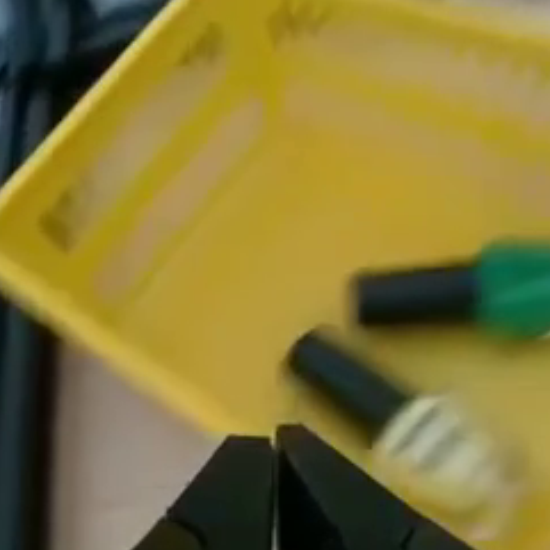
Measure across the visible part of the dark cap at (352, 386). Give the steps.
True span ≈ 3.2 cm
Endpoints: (293, 345), (392, 414)
Span in pixels = √((392 − 293)² + (414 − 345)²) = 121 px
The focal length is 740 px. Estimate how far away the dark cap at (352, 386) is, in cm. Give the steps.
Depth = focal length × true span / span in pixels = 740 × 3.2 / 121 = 19.6 cm
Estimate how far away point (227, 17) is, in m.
0.213
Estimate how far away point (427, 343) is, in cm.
19.5
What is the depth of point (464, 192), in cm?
21.0
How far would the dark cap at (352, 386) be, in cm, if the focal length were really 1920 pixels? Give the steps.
Depth = focal length × true span / span in pixels = 1920 × 3.2 / 121 = 50.8 cm
